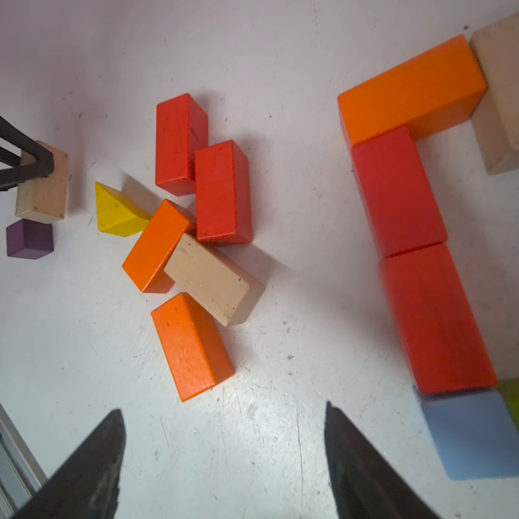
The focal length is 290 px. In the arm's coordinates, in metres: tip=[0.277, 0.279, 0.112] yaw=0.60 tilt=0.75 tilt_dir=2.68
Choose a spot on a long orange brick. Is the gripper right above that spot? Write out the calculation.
Long orange brick: at (427, 94)
Going straight down, the gripper lands at: (295, 371)
Offset right in the image ~ 0.078 m
Offset up in the image ~ 0.134 m
Image right, in the arm's axes = (cos(yaw), sin(yaw)) = (cos(0.60), sin(0.60)) = (0.825, 0.565)
Image up, in the arm's axes = (-sin(yaw), cos(yaw)) = (-0.565, 0.825)
Move = offset right * image right + offset up * image up = 0.078 * (0.825, 0.565) + 0.134 * (-0.565, 0.825) = (-0.011, 0.155) m
New position = tip + move = (0.277, 0.279) + (-0.011, 0.155) = (0.266, 0.434) m
Distance to move = sqrt((-0.011)**2 + 0.155**2) = 0.155 m
Lined up (within 0.02 m)? 0.155 >= 0.02, so no
